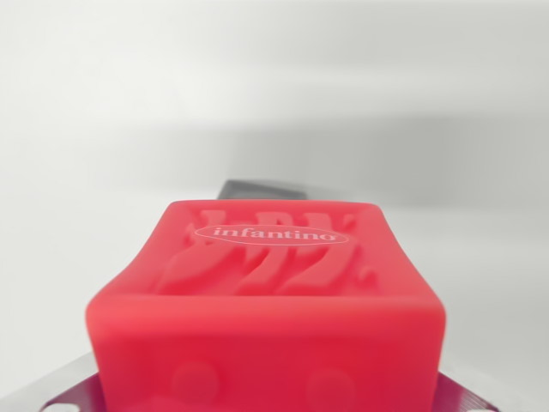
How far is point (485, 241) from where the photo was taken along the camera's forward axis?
29.4cm

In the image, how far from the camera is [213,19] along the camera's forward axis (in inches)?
10.10

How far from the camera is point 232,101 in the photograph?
0.270 metres

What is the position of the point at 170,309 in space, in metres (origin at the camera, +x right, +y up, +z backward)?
(-0.018, -0.016, -0.069)

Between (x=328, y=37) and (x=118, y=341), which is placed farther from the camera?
(x=328, y=37)

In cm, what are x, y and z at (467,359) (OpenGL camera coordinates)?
(13.7, -11.2, -32.2)

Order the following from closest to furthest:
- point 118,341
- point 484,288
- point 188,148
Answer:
point 118,341 → point 188,148 → point 484,288

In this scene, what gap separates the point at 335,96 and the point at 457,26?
3.14 inches

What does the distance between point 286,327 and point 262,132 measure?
21.7 cm

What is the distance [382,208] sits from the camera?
28.8cm

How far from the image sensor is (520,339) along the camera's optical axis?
0.316m

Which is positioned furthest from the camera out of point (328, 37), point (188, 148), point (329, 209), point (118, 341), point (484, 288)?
point (484, 288)

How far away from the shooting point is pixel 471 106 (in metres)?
0.269

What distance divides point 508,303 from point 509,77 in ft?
0.504

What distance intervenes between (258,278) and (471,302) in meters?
0.273

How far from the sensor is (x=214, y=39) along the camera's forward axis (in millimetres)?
260

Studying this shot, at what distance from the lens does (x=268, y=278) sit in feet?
0.257

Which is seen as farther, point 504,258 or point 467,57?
point 504,258

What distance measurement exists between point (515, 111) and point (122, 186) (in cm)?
25.3

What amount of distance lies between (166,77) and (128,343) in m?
0.226

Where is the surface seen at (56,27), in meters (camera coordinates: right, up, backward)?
(-0.133, 0.106, -0.259)

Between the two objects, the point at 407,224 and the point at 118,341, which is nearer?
the point at 118,341

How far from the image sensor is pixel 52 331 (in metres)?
0.319
